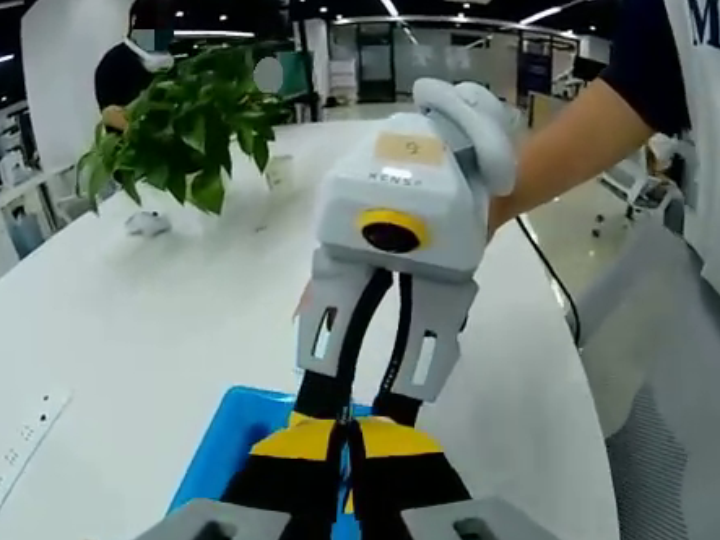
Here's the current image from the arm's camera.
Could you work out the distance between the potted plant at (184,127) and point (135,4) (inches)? ~53 in
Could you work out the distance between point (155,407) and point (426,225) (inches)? ~13 in
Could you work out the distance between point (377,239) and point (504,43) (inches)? ~263 in
